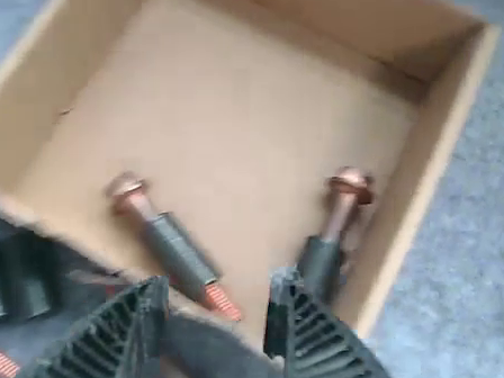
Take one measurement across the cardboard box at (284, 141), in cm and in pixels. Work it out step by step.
Actual size: about 15.4 cm
Endpoints: (34, 21), (426, 210)
Apparent size = sqrt((426 - 34)^2 + (210 - 21)^2) = 435 px
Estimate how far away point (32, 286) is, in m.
0.198
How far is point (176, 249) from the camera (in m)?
0.197
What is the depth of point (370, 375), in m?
0.092
